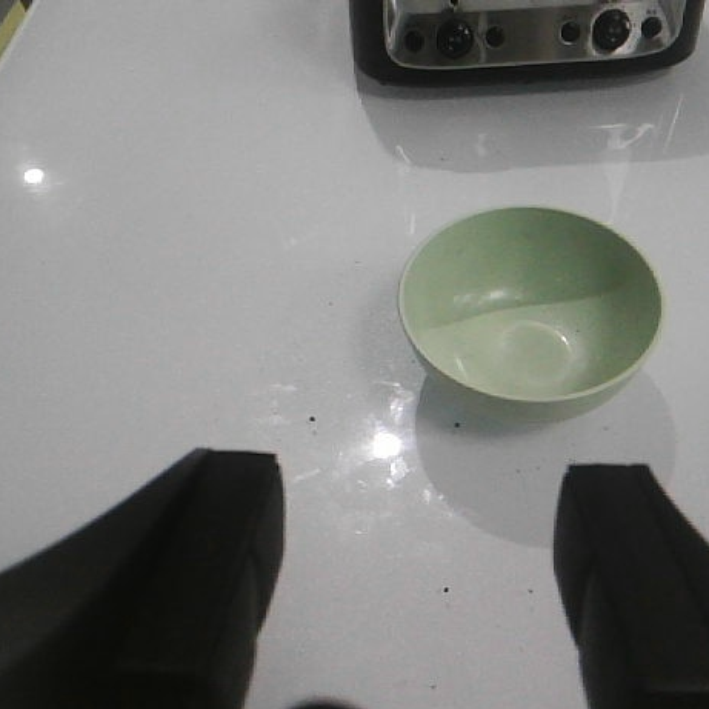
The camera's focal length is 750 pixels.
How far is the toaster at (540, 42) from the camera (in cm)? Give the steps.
Real span: about 25.8 cm
Edges: (354, 42), (695, 42)
Span in the image = 695 - 354 = 341 px
Depth = focal length * real span / span in the image = 750 * 25.8 / 341 = 56.7 cm
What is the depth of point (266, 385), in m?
0.425
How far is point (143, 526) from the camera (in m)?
0.089
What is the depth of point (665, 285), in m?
0.463
